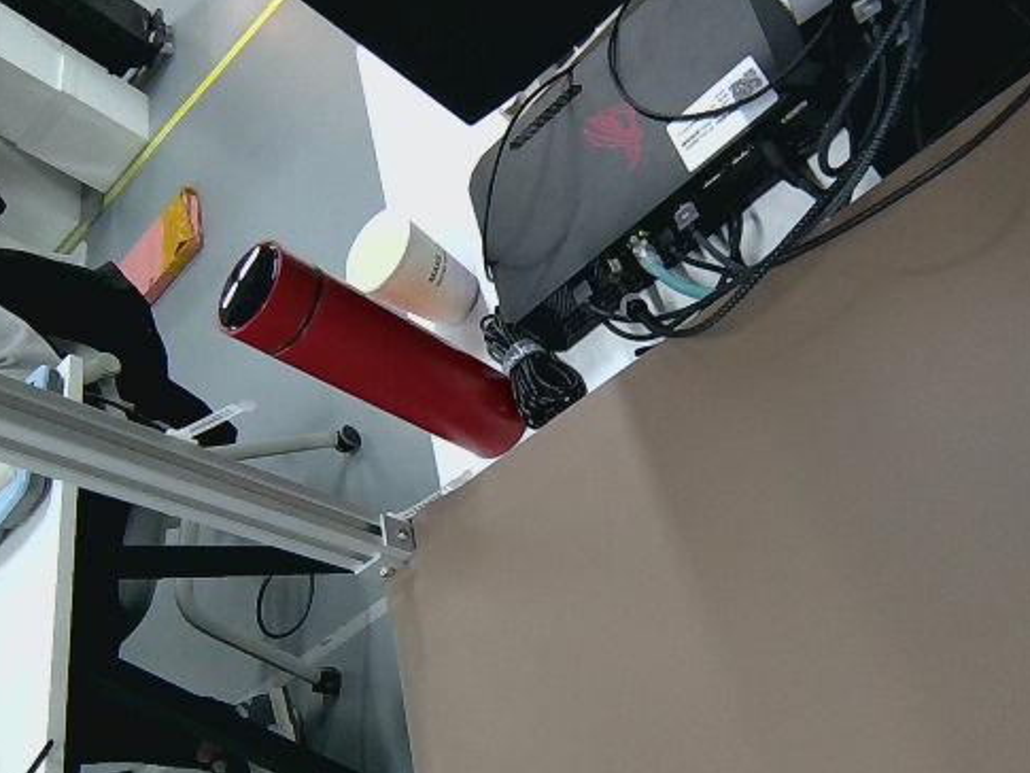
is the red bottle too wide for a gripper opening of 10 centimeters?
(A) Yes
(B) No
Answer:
B
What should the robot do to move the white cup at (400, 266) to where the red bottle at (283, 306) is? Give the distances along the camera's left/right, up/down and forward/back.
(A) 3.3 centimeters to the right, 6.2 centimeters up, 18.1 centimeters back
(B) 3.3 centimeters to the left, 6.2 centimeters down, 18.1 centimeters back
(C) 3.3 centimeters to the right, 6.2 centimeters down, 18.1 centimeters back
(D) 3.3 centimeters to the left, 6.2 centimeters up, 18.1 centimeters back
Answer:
B
